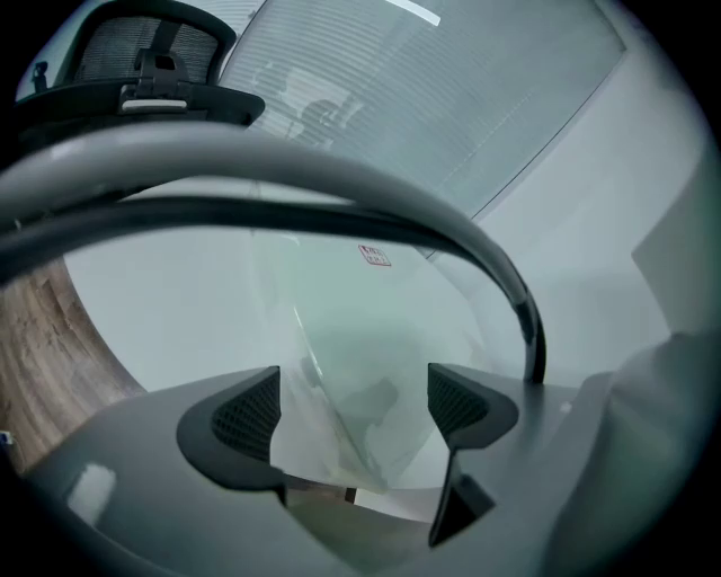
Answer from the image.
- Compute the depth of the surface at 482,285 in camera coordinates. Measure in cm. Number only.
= 60.1
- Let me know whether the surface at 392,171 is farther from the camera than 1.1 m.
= no
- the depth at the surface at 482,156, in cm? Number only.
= 38.4
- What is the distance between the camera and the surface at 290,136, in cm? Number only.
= 42.7
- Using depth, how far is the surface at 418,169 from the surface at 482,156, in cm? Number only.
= 21.9
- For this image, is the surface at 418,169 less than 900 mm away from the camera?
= yes
